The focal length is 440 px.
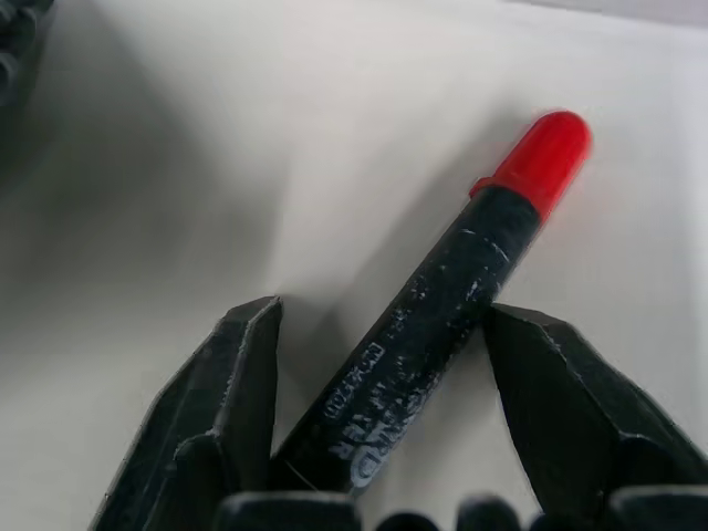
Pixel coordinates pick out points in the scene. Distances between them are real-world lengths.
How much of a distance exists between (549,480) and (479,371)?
0.031m

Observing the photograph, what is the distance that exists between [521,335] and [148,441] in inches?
2.55

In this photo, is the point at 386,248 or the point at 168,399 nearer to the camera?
the point at 168,399

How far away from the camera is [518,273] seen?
0.111 meters

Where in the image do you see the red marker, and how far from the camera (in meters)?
(443, 321), 0.087 meters

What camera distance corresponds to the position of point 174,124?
0.115 meters

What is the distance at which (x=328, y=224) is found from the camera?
10.9 cm

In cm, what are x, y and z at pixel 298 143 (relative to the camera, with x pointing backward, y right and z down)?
(-11.6, -1.3, -3.2)

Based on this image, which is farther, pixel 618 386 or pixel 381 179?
pixel 381 179

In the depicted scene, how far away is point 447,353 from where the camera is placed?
0.286 feet

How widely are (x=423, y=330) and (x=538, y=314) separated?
23 millimetres

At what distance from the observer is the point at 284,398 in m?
0.097

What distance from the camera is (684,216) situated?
0.379 ft

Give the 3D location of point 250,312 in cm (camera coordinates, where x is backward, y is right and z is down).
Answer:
(-8.4, -1.9, 0.9)

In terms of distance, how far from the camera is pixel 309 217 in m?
0.110

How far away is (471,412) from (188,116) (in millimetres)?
103

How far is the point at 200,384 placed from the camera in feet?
0.211

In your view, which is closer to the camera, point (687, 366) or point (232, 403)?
point (232, 403)
